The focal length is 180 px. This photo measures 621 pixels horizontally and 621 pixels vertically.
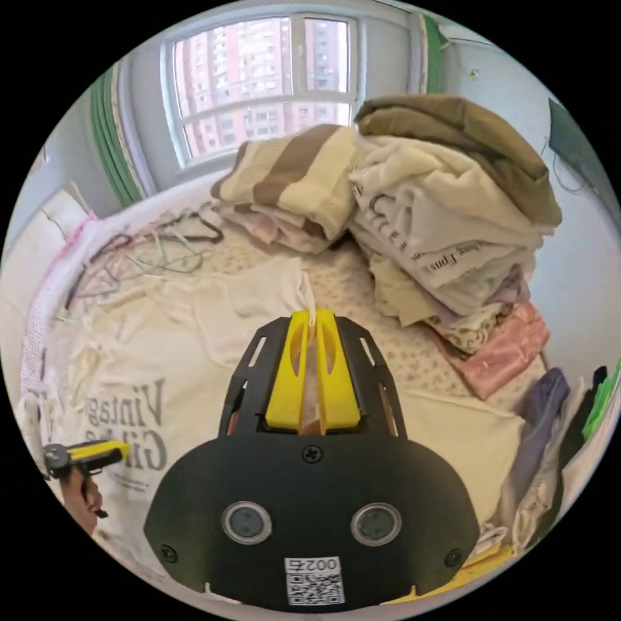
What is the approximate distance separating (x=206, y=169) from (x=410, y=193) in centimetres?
187.2

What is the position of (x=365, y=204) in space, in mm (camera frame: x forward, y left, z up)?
(233, -77, 161)

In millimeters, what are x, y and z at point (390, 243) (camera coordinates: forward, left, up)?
(222, -105, 96)

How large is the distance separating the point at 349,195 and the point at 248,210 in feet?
0.722

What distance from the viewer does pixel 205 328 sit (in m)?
0.283

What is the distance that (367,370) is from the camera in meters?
0.077

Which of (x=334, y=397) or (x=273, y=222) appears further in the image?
(x=273, y=222)

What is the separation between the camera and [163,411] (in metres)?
0.204

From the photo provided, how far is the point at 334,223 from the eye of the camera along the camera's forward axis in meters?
0.278

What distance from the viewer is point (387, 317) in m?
0.295

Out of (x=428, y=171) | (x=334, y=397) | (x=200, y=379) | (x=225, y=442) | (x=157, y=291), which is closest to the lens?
(x=225, y=442)

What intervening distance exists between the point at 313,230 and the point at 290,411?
306mm

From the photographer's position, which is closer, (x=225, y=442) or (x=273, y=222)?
(x=225, y=442)

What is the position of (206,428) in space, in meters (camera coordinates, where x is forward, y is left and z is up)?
(0.204, 0.155, -0.165)

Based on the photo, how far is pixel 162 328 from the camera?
281 millimetres

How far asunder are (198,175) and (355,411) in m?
1.974

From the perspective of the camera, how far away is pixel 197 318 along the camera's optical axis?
29.1 cm

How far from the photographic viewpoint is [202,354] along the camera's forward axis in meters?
0.263

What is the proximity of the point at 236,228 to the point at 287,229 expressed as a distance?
0.695 feet

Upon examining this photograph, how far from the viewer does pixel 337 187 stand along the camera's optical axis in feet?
0.867

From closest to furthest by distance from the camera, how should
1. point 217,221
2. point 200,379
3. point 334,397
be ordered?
point 334,397 < point 200,379 < point 217,221

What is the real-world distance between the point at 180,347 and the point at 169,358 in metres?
0.029
